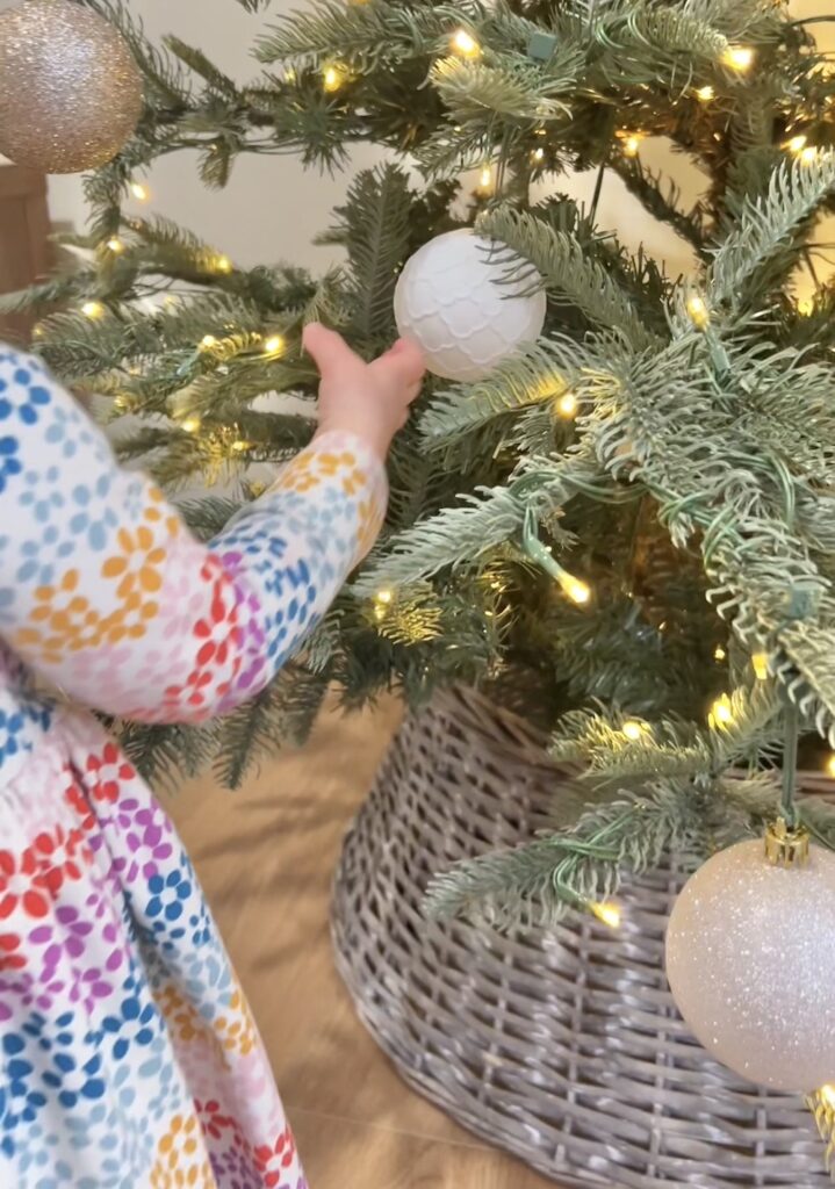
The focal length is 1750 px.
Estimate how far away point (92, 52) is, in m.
0.848
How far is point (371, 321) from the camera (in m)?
0.949
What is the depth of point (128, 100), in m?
0.862
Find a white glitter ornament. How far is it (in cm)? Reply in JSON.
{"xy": [465, 305], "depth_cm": 78.4}
